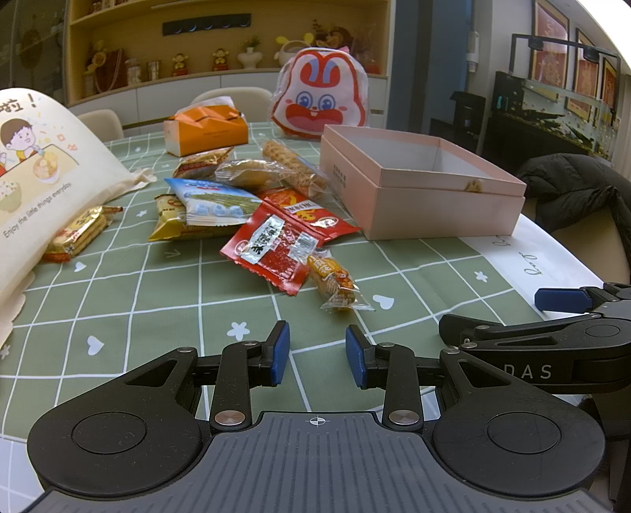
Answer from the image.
the surface at (494, 49) to the surface at (170, 127) depth separation (mm): 1083
farther target (the surface at (421, 420), the surface at (121, 253)): surface at (121, 253)
depth of the surface at (145, 277) (mm): 206
camera-to-surface at (172, 137) distance (mm): 484
the surface at (395, 232) distance from lens (mm): 265
